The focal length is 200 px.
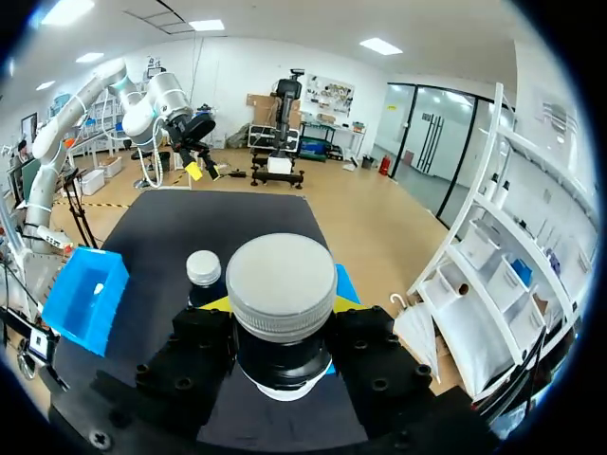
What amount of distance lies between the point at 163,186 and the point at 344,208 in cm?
234.2

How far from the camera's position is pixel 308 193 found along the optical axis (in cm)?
265.2

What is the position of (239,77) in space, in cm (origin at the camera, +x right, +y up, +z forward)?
(-108.1, 296.3, 321.9)

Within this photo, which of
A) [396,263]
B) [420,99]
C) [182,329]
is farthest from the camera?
[420,99]

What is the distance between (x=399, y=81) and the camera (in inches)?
130.18

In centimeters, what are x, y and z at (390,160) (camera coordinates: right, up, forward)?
(219.0, 137.3, 397.1)

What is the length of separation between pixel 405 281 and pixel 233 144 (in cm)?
375.7

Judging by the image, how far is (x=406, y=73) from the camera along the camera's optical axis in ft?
9.976

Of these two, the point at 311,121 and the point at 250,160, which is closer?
the point at 250,160

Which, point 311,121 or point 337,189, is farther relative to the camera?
point 311,121

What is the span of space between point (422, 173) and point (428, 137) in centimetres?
73.4

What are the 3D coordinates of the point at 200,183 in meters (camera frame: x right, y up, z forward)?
(-1.193, 0.501, 2.391)

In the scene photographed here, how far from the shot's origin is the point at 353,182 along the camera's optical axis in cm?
331.1

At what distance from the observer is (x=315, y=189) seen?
279.2cm

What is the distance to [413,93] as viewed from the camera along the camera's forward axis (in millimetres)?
3047

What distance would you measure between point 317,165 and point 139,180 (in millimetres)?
3049

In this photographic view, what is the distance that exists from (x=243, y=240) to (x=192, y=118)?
0.359 metres

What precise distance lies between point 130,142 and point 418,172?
15.797ft

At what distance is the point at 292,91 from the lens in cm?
207.4

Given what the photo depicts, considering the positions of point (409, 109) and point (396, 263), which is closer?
point (396, 263)

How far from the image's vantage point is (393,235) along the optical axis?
2.179 m

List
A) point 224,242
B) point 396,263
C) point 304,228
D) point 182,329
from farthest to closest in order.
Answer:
point 396,263 > point 304,228 > point 224,242 > point 182,329

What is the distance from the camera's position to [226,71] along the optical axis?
10.107ft
